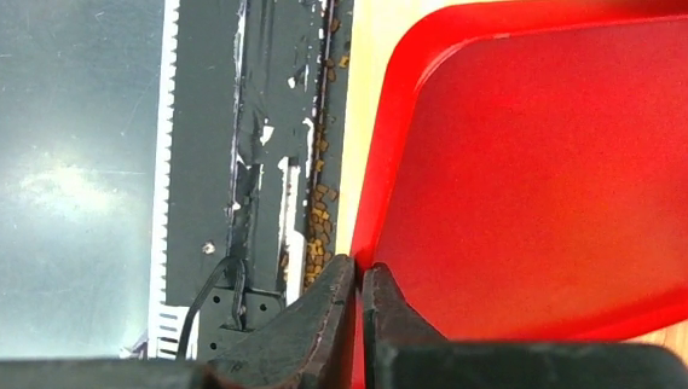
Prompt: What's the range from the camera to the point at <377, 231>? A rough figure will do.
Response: 0.13 meters

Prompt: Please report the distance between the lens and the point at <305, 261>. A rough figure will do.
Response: 0.42 meters

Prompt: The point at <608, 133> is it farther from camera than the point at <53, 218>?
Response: No

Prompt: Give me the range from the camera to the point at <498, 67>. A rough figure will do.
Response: 0.12 meters

